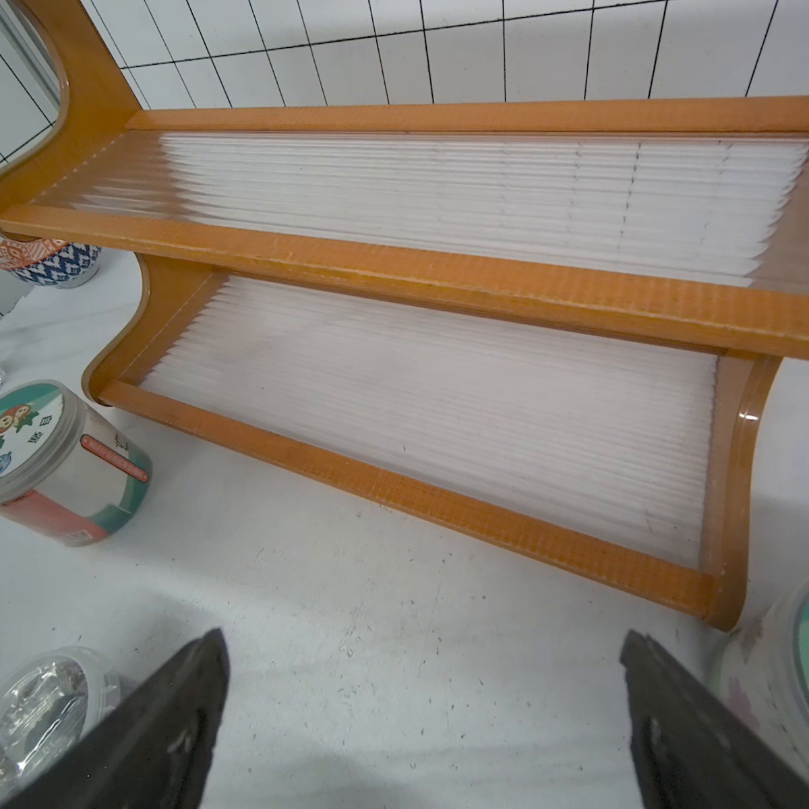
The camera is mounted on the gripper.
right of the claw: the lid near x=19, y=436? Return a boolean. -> false
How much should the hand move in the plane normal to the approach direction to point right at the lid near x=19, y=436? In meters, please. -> left: 0.262 meters / down: 0.060 meters
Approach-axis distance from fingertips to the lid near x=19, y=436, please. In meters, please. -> around 0.188 meters
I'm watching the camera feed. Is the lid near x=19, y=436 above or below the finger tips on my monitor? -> above
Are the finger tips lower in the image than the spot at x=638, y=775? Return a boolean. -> false
